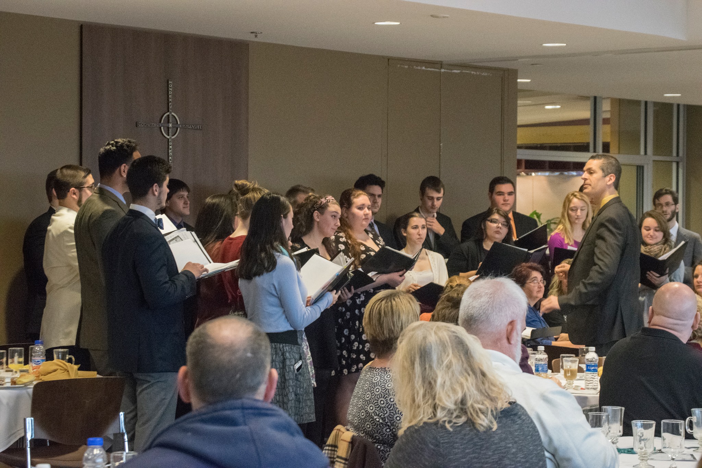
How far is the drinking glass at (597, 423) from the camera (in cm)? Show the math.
Edges: (604, 412), (604, 436)
True span ~ 8.7 cm
Span in pixels = 436 - 412 = 24 px
Focal length ~ 1480 px
Distance from the camera = focal length * true span / span in pixels = 1480 * 8.7 / 24 = 536.5 cm
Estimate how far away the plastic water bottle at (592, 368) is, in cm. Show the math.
Edges: (592, 346), (591, 389)
True span ~ 21.9 cm
Span in pixels = sqrt((592 - 591)**2 + (389 - 346)**2) = 43 px
Distance from the camera = focal length * true span / span in pixels = 1480 * 21.9 / 43 = 753.8 cm
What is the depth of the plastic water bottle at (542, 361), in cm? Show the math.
Edges: (541, 345), (541, 377)
True span ~ 16.5 cm
Span in pixels = 377 - 345 = 32 px
Distance from the camera = focal length * true span / span in pixels = 1480 * 16.5 / 32 = 763.1 cm
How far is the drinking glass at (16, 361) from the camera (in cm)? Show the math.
Edges: (17, 347), (17, 372)
True span ~ 13.6 cm
Span in pixels = 372 - 347 = 25 px
Distance from the camera = focal length * true span / span in pixels = 1480 * 13.6 / 25 = 805.1 cm
